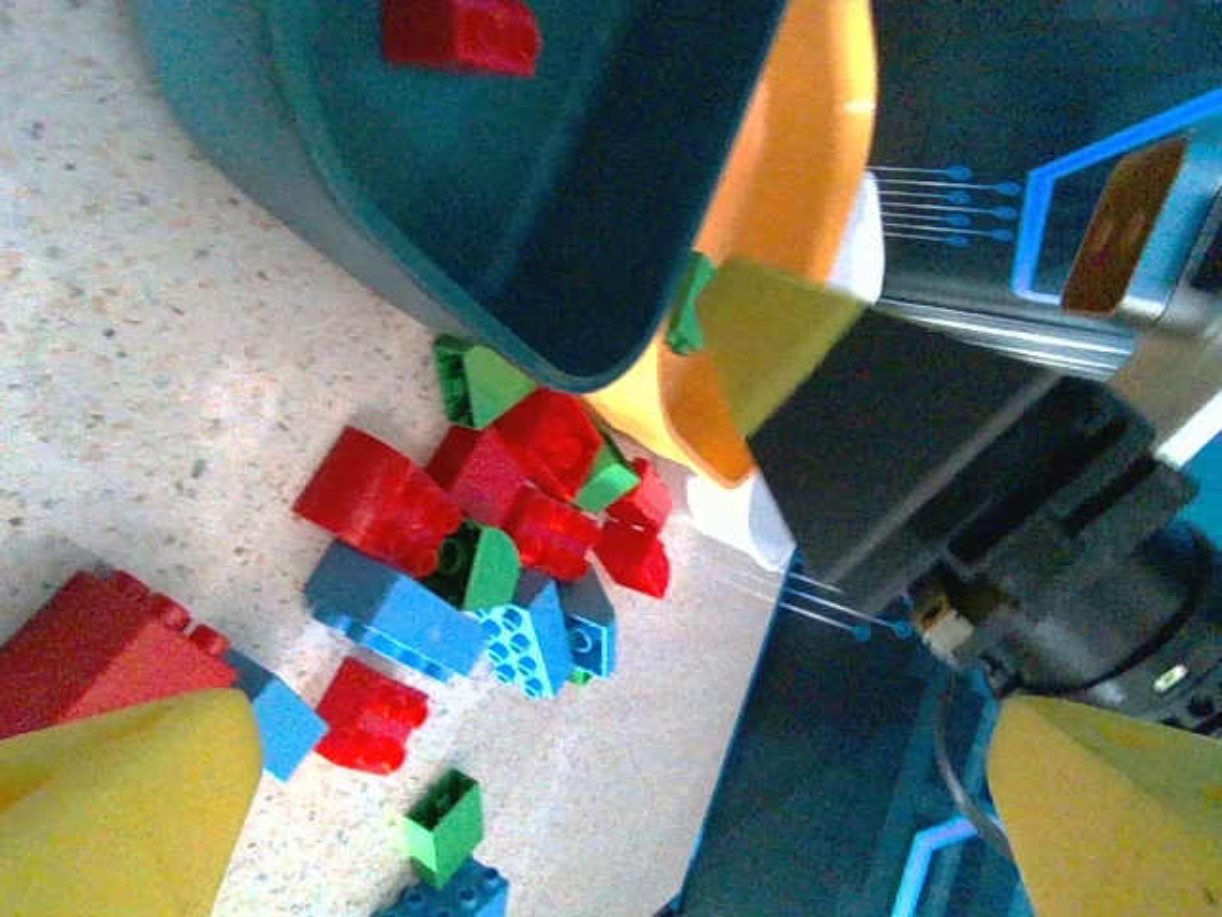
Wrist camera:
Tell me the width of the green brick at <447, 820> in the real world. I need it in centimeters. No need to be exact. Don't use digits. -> Four centimetres
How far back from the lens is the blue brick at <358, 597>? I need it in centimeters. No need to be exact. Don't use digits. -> Twenty-three centimetres
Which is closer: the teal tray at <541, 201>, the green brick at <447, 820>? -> The teal tray
